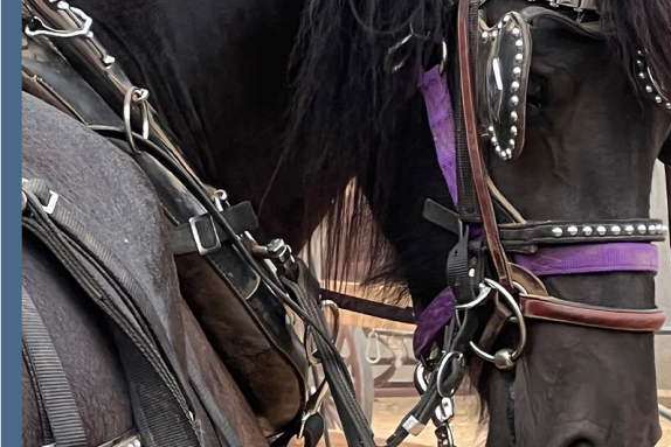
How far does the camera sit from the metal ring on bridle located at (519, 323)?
about 145.6 centimetres
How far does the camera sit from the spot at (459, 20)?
about 147.8 centimetres
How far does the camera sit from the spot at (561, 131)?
about 144.8 centimetres
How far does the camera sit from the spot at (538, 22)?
about 145.0 centimetres
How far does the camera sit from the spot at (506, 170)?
about 147.4 centimetres
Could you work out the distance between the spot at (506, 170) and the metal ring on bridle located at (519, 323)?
about 17.0 centimetres
